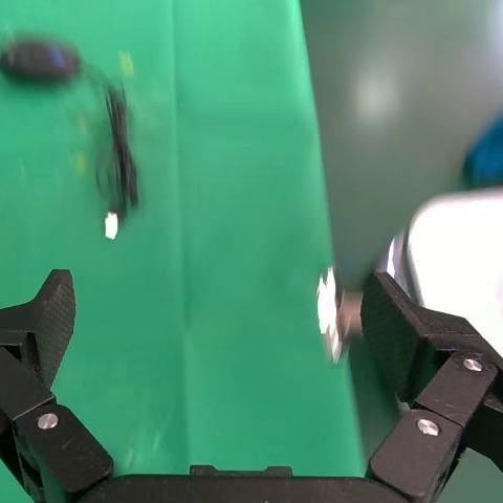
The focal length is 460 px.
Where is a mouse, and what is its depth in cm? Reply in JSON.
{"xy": [37, 60], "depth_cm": 55.4}
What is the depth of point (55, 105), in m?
0.55
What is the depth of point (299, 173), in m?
0.49
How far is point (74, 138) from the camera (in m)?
0.53
